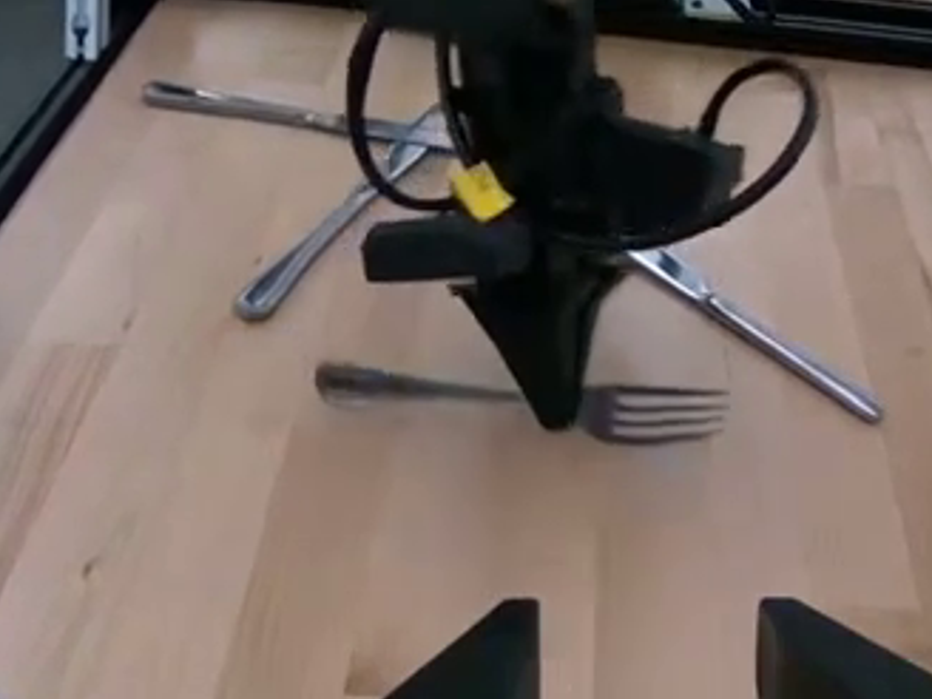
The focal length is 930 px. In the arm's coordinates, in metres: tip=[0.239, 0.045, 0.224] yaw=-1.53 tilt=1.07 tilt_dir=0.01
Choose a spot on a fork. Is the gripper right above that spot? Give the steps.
Fork: at (612, 416)
Where the gripper would land: below the image
Offset right in the image: about 0.022 m
Offset up in the image: about 0.257 m
Image right, in the arm's axes = (cos(yaw), sin(yaw)) = (cos(-1.53), sin(-1.53)) = (0.041, -0.999)
Image up, in the arm's axes = (-sin(yaw), cos(yaw)) = (0.999, 0.041)
Move = offset right * image right + offset up * image up = 0.022 * (0.041, -0.999) + 0.257 * (0.999, 0.041) = (0.258, -0.011) m
New position = tip + move = (0.239, 0.045) + (0.258, -0.011) = (0.497, 0.034) m
Length of the move = sqrt(0.258^2 + (-0.011)^2) = 0.258 m
Lined up (within 0.02 m)? 0.258 >= 0.02, so no
